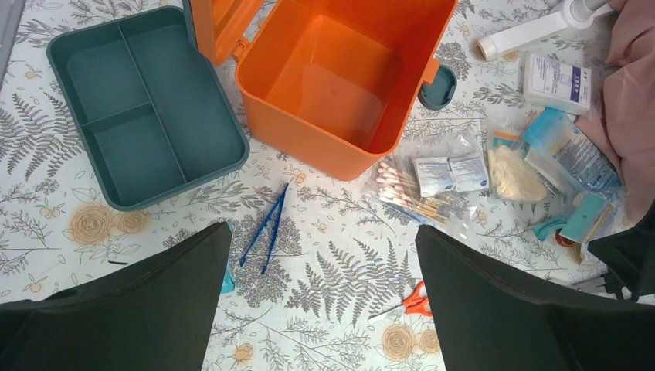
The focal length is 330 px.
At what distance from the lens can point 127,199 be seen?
36.2 cm

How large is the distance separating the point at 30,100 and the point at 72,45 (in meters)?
0.08

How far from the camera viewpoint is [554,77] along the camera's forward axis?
472 millimetres

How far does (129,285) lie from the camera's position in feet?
0.26

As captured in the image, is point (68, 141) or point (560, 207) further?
point (560, 207)

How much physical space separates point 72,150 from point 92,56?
11.6cm

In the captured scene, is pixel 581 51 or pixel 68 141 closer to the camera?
pixel 68 141

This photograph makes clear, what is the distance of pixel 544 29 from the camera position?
1.618 feet

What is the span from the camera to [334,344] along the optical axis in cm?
37.0

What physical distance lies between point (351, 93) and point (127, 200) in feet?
0.97

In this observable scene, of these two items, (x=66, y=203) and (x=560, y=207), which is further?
(x=560, y=207)

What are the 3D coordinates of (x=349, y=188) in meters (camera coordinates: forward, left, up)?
(0.410, -0.025, 0.001)

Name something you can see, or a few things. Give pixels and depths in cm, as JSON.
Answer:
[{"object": "gauze box", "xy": [556, 81], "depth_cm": 47.0}, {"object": "white tube", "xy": [533, 31], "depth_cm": 48.8}]

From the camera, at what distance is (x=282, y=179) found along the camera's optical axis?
398 mm

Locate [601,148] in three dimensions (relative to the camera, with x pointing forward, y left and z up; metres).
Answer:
(0.469, -0.389, 0.058)

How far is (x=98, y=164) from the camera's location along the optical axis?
34.6cm

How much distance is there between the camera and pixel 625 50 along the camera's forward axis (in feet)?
1.53

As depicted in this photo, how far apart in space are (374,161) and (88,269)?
315 millimetres
